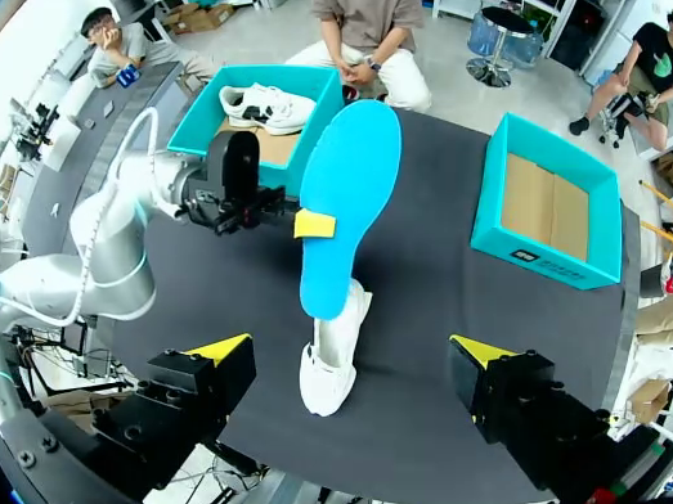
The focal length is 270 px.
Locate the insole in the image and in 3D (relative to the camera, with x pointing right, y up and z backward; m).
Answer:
(345,196), at (0.009, 0.055, -0.261)

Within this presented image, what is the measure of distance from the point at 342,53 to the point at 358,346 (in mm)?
1279

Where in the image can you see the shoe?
(330, 361)

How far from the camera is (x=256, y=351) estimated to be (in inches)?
22.16

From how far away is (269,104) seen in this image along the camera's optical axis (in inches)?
23.54

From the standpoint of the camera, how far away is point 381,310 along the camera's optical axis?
1.794ft

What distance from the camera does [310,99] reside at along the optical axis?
64.6 centimetres

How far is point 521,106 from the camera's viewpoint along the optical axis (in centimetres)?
145.4

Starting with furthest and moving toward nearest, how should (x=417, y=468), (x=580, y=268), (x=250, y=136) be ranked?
(x=417, y=468) → (x=580, y=268) → (x=250, y=136)

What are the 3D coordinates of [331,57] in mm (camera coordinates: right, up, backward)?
(-39, 934, -1056)

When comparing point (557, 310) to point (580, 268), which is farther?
point (557, 310)

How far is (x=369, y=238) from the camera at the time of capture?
1.908 feet

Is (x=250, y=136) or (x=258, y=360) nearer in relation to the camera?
(x=250, y=136)

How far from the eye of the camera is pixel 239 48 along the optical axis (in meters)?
1.943

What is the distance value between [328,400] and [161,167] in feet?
1.566

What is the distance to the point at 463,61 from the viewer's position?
159.6cm

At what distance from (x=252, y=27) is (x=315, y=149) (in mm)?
2999

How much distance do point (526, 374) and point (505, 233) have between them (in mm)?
432

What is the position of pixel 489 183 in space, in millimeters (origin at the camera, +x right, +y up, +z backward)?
(329, 147, -504)
